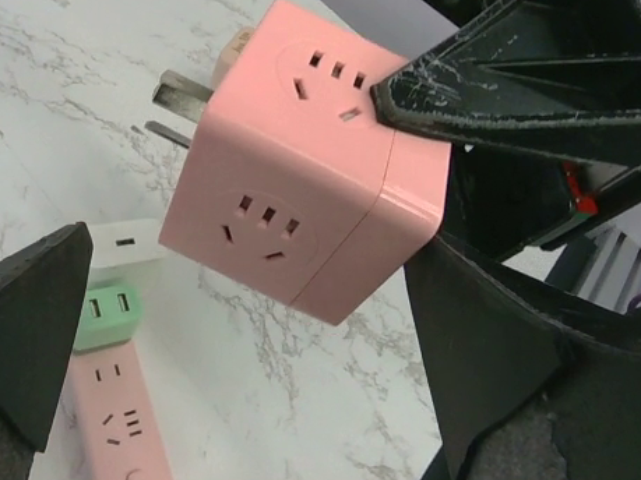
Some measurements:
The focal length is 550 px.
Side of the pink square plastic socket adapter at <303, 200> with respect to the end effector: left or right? Hmm, right.
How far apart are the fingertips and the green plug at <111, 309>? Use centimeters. About 21.7 cm straight-line.
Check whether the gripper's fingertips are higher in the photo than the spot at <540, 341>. Yes.
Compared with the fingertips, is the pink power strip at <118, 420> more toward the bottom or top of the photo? The pink power strip at <118, 420> is closer to the bottom edge than the fingertips.
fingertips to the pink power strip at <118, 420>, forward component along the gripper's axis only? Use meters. Roughly 0.015 m ahead of the tips.
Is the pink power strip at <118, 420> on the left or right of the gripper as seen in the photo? The pink power strip at <118, 420>? left.
